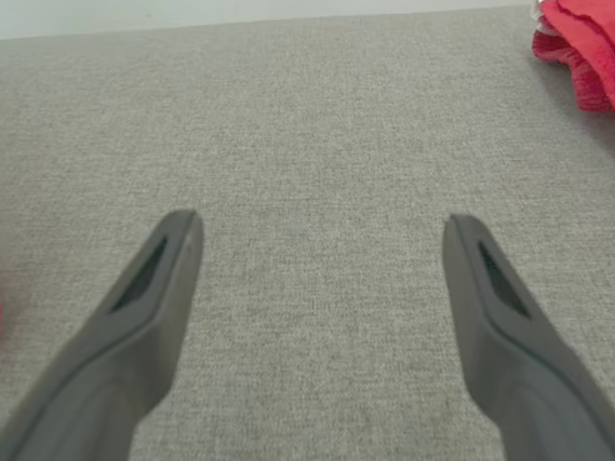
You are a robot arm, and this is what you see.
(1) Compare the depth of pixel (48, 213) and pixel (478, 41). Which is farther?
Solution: Of the two, pixel (48, 213) and pixel (478, 41), the farther is pixel (478, 41).
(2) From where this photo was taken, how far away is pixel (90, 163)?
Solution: The estimated depth of pixel (90, 163) from the camera is 0.275 m.
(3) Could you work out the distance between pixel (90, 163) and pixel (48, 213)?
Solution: The actual distance between pixel (90, 163) and pixel (48, 213) is close to 0.034 m.
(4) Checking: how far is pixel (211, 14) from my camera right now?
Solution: Pixel (211, 14) is at a depth of 0.689 m.
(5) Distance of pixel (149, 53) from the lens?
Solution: The distance from the camera to pixel (149, 53) is 0.371 m.
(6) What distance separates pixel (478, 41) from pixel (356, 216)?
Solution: A string stretched from pixel (478, 41) to pixel (356, 216) would measure 0.176 m.
